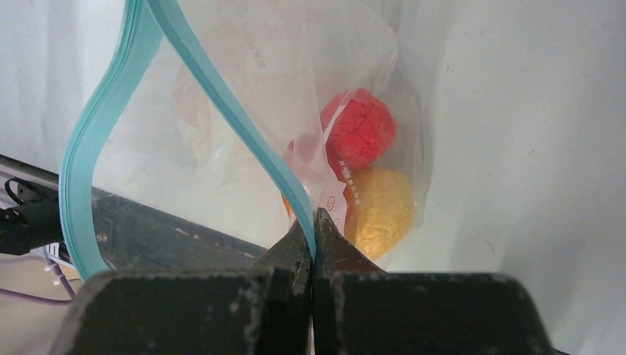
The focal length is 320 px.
Does pixel column 548, row 313 appear deeper in the image than pixel column 39, row 268? Answer yes or no. no
Find out if pixel column 378, row 214 is farther than 10 centimeters from the camera
Answer yes or no. yes
I want to know how far pixel column 480, row 88 is from the camera. Use centimeters. Roughly is fine. The z-distance from the camera to pixel column 480, row 88 is 28 centimeters.
how far is pixel column 480, row 88 from pixel column 378, row 214 in real life
Use centimeters. Roughly is fine. The 3D distance between pixel column 378, row 214 and pixel column 480, row 88 comes to 15 centimeters.
Pixel column 290, row 255 closer than pixel column 270, row 66? Answer yes or no. yes
Find the distance between pixel column 300, row 102 and the camera. Use centimeters. Roughly is fine. Seen from the camera, pixel column 300, row 102 lies at a depth of 33 centimeters.
